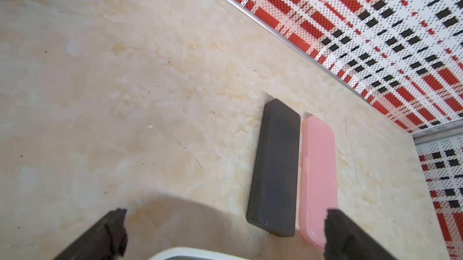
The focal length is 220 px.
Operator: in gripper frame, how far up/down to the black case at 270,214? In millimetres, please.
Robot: Down by 172 mm
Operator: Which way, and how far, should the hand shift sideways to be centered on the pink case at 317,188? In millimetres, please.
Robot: Right by 161 mm
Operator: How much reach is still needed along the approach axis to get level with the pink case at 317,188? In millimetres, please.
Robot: About 203 mm
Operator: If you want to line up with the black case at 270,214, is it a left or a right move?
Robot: Right
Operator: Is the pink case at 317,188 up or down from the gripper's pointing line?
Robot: Down
